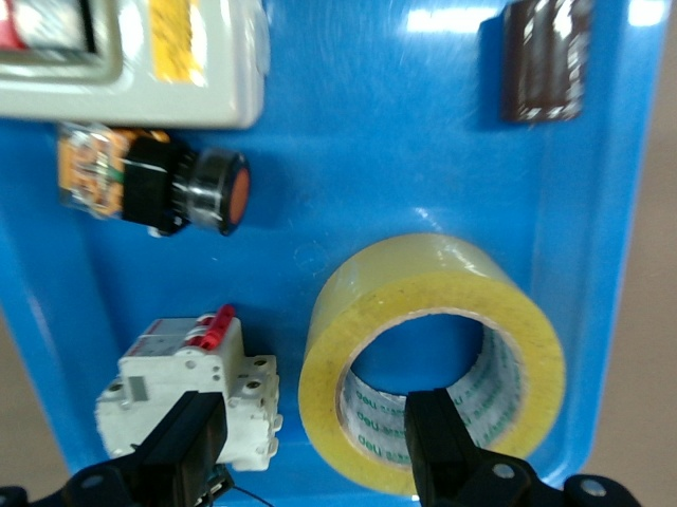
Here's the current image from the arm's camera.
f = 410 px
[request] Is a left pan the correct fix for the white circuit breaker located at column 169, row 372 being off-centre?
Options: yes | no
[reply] yes
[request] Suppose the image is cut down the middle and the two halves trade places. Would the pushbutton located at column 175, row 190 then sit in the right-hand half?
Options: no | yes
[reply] yes
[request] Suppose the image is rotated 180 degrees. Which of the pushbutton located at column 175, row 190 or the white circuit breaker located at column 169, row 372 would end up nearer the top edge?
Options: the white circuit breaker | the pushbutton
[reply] the white circuit breaker
